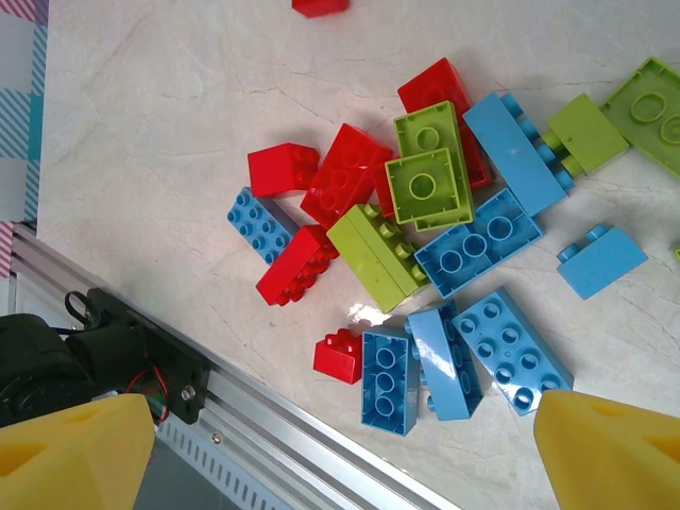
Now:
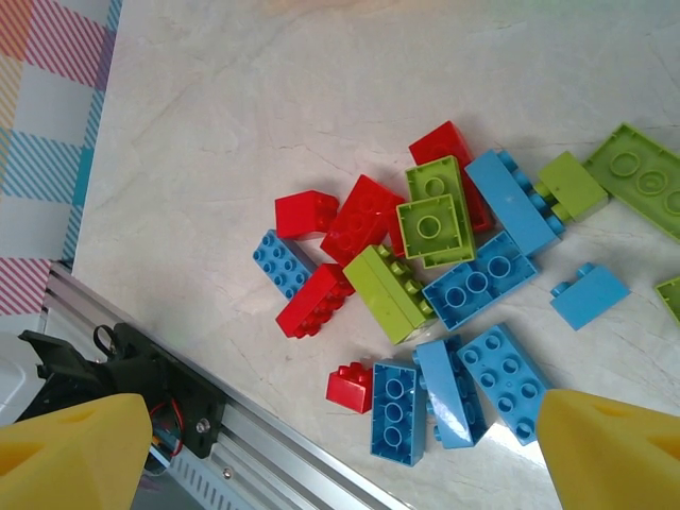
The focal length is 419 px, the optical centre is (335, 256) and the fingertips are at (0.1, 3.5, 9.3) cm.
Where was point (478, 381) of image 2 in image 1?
[475, 351]
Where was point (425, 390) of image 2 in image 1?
[418, 360]
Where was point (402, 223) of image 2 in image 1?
[392, 182]
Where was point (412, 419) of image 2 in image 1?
[405, 388]
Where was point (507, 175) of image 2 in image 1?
[512, 124]
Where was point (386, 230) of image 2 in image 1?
[372, 186]
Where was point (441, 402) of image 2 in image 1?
[435, 373]
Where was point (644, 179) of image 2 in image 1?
[669, 124]
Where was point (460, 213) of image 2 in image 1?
[457, 168]
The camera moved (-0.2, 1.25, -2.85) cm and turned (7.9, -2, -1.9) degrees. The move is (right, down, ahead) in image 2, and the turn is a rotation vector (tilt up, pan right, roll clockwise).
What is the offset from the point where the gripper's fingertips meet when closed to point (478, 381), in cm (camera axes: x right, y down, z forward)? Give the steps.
Match in image 1: (475, 351)
Lens distortion: small
Corrected for the turn = (475, 351) rotated by (-7.9, 2, 1.9) degrees = (494, 421)
Shift in y = 421 - 381 = 40 px
Pixels from centre = 421 - 256 = 165 px
Depth = (focal length · move down - pixels from centre · move ahead) / shift = (419 · 1.25 - 165 · (-2.85)) / 40 = (523.75 - (-470.25)) / 40 = 994 / 40 = 24.9 cm
Right of the camera = (x - centre x) · depth / focal length = (478 - 335) · 24.9 / 419 = 8.5 cm
Down from the camera = (y - centre y) · depth / focal length = (381 - 256) · 24.9 / 419 = 7.4 cm
Offset = (right, down, depth) - fingertips = (8.5, 7.4, 24.9) - (0.1, 3.5, 9.3) = (8.4, 3.9, 15.6) cm
Between the fingers? no
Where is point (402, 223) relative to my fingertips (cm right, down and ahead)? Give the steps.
Match in image 1: (392, 182)
Lens distortion: small, but the shift is too small to rely on once the turn is undone
Depth ≈ 25.9 cm
Right of the camera = (x - centre x) · depth / focal length = (402 - 335) · 25.9 / 419 = 4.1 cm
Down from the camera = (y - centre y) · depth / focal length = (223 - 256) · 25.9 / 419 = -2.0 cm
Offset = (right, down, depth) - fingertips = (4.1, -2.0, 25.9) - (0.1, 3.5, 9.3) = (4.0, -5.5, 16.6) cm
Between the fingers? no
